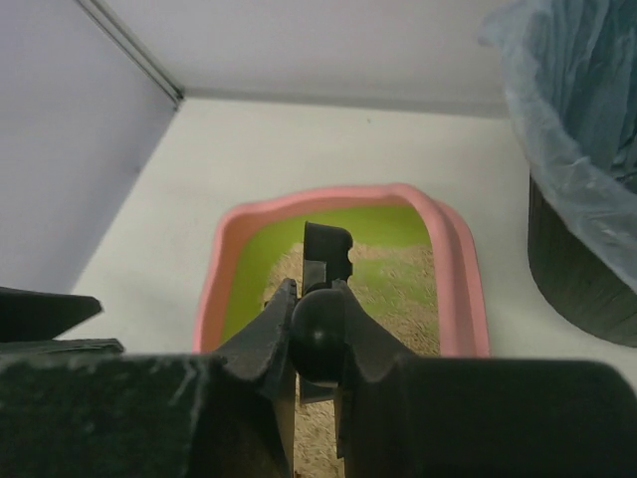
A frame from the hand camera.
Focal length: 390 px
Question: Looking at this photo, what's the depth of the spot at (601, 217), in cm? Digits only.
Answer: 17.0

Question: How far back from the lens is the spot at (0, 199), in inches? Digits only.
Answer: 24.6

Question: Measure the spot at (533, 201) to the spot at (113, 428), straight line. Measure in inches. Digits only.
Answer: 14.0

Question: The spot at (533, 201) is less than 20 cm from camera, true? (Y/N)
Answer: N

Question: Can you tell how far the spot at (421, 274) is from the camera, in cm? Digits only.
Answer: 45.1

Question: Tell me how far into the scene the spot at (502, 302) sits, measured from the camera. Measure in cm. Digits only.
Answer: 41.4

